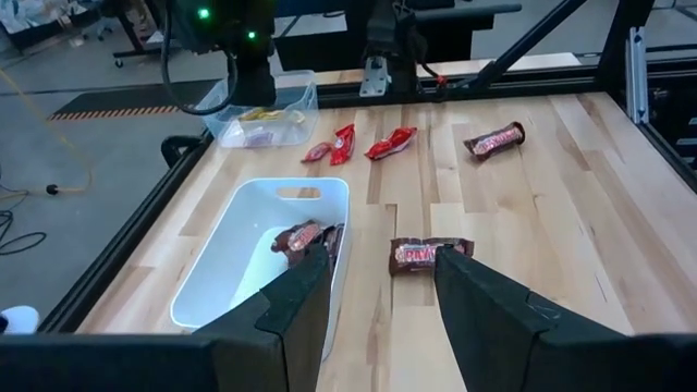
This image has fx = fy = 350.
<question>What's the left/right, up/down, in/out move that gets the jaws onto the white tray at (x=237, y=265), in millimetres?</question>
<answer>left by 144 millimetres, then down by 158 millimetres, then forward by 266 millimetres</answer>
